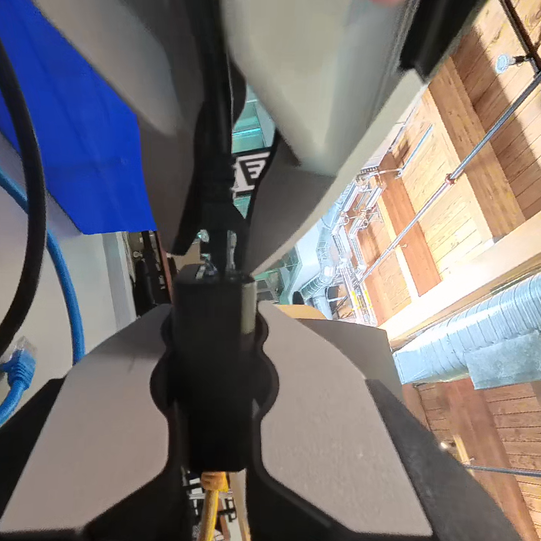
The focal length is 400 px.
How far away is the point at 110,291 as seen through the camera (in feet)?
1.706

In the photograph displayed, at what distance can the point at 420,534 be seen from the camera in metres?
0.059

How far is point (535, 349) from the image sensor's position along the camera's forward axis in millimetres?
2371

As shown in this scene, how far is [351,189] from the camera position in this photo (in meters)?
5.016

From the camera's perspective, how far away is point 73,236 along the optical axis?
402 millimetres

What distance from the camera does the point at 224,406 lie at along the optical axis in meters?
0.098

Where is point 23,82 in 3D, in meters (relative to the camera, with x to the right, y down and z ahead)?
(-0.149, -0.108, 0.243)

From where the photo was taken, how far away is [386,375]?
0.730 metres

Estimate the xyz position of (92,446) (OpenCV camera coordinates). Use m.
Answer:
(-0.034, 0.034, 0.067)

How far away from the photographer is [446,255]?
4508 millimetres

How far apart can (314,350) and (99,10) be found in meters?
0.086

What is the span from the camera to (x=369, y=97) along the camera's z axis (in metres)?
0.089

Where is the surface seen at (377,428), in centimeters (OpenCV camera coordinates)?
(2.1, 3.3, 8.0)
